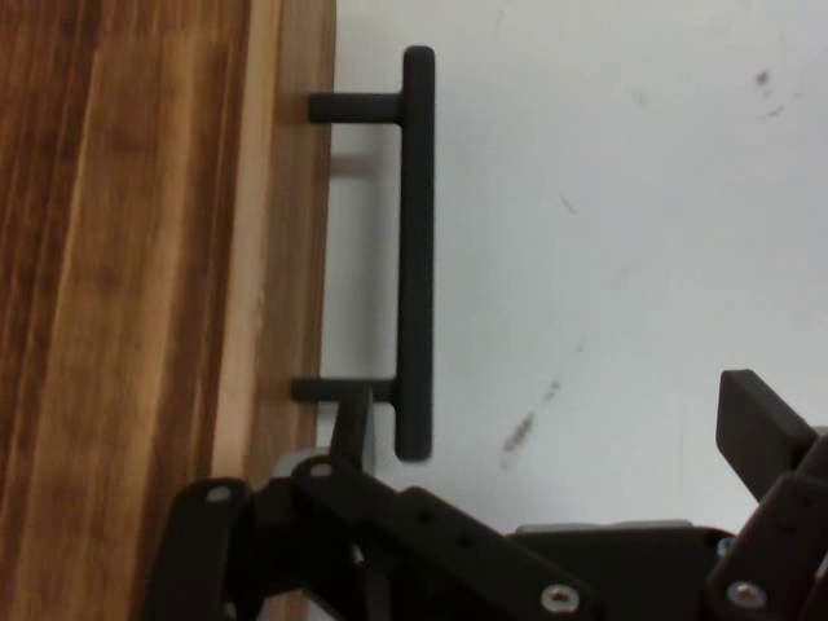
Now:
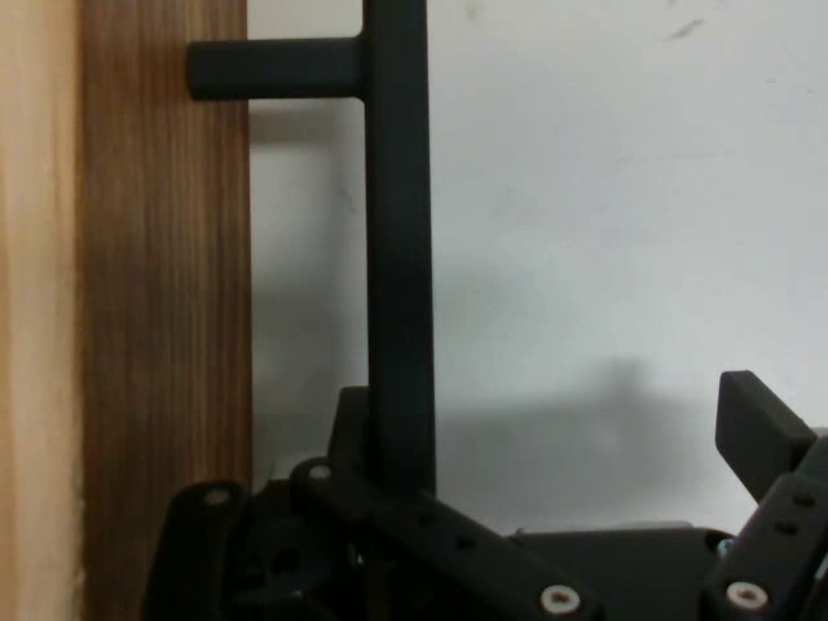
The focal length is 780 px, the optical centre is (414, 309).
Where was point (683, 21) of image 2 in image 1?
[772, 111]
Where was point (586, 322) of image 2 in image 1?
[724, 282]
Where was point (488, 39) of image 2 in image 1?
[652, 119]
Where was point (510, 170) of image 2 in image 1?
[669, 192]
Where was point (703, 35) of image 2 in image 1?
[785, 119]
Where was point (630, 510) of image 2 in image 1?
hidden
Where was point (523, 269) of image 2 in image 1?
[681, 250]
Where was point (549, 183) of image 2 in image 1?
[695, 200]
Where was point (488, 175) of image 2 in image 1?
[655, 195]
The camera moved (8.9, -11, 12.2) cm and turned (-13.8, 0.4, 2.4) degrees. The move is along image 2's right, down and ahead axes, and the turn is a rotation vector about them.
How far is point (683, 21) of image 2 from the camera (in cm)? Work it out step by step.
In image 1: (772, 111)
Lens distortion: small
Without the rotation = (772, 111) rotated by (13.8, -0.4, -2.4) degrees = (787, -122)
Disparity in y = -122 − 21 = -143 px
Pixels from centre = -122 − 309 = -431 px
Depth = (focal length × move down − pixels from centre × move ahead) / disparity = (780 × (-11) − (-431) × 12.2) / (-143) = (-8580 − (-5258.2)) / (-143) = -3321.8 / (-143) = 23.2 cm
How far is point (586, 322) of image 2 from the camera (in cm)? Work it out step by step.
In image 1: (724, 282)
Lens distortion: small
Without the rotation = (724, 282) rotated by (13.8, -0.4, -2.4) degrees = (725, 75)
Disparity in y = 75 − 322 = -247 px
Pixels from centre = 75 − 309 = -234 px
Depth = (focal length × move down − pixels from centre × move ahead) / disparity = (780 × (-11) − (-234) × 12.2) / (-247) = (-8580 − (-2854.8)) / (-247) = -5725.2 / (-247) = 23.2 cm
